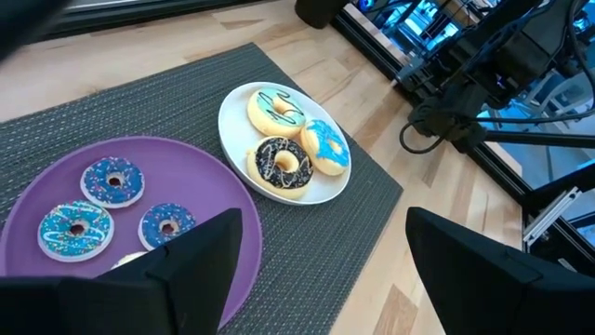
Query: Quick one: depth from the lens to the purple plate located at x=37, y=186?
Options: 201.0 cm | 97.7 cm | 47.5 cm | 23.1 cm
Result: 23.1 cm
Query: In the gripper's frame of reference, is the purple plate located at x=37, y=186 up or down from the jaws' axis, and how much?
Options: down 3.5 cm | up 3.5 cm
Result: down 3.5 cm
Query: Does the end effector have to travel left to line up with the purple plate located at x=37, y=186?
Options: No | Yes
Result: Yes
